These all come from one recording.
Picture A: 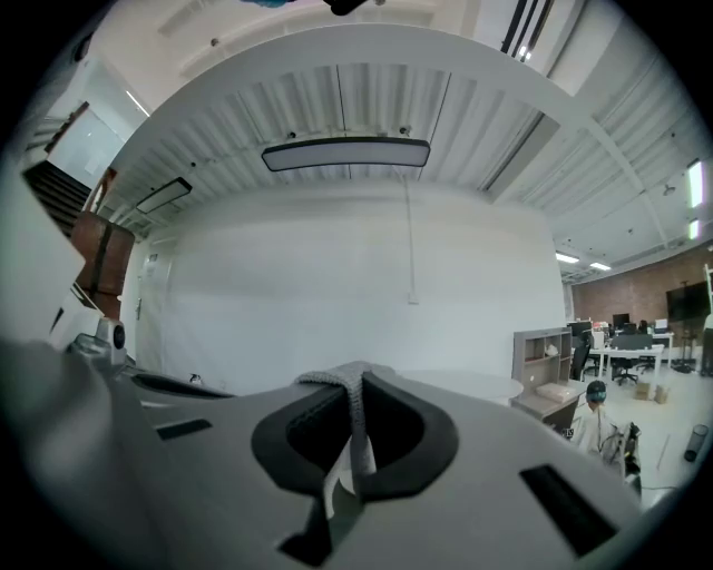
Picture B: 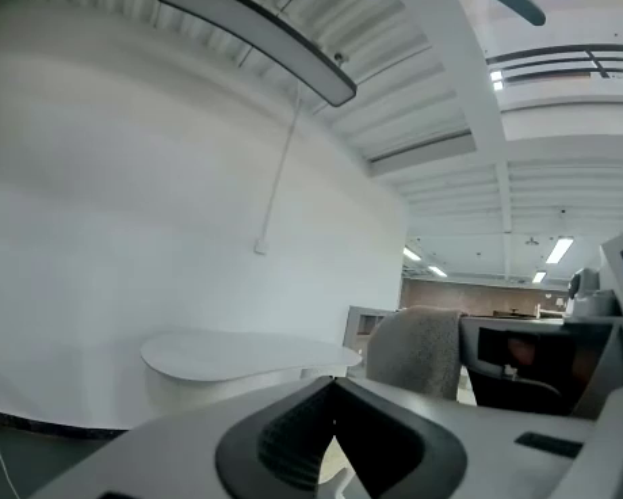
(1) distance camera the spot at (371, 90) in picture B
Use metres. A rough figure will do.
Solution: 1.3
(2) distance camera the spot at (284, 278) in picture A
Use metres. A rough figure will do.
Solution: 1.4
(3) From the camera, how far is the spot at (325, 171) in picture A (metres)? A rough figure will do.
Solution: 1.5
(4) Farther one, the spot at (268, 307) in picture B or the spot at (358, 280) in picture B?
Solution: spot at (358, 280) in picture B
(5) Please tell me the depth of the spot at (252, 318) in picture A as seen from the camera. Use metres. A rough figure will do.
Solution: 1.3
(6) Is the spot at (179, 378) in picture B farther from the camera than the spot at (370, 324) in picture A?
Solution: No
